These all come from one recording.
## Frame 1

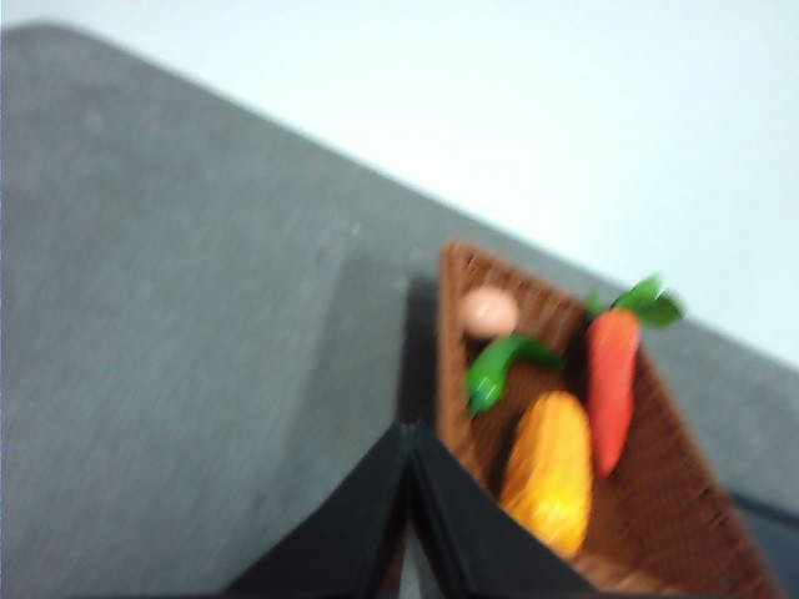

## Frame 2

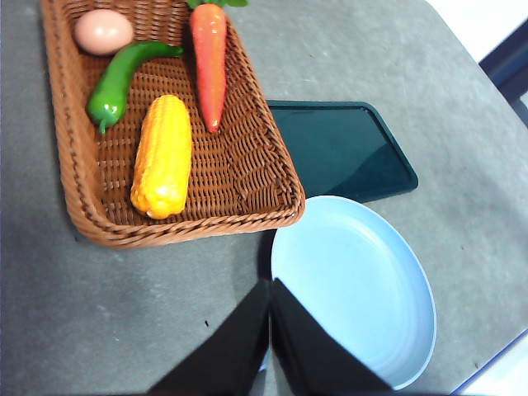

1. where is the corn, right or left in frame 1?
Right.
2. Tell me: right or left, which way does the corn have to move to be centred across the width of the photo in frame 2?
Right.
